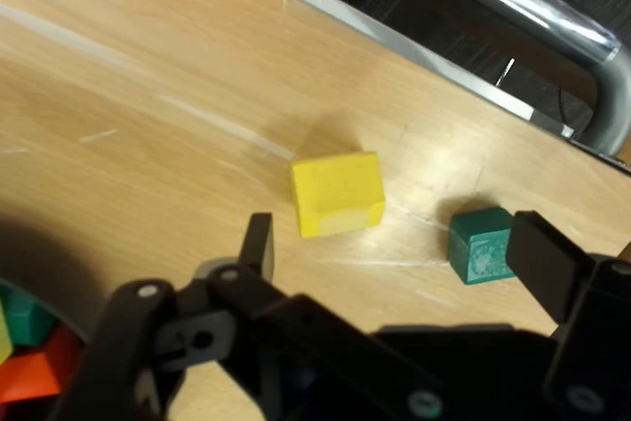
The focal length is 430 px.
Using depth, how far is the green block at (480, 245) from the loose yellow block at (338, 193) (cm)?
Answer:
Around 9.2 centimeters.
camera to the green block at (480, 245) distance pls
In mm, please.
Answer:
233 millimeters.
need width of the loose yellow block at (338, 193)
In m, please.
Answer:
Just about 0.041 meters.
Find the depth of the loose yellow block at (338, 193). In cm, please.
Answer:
I'd estimate 19.4 centimeters.
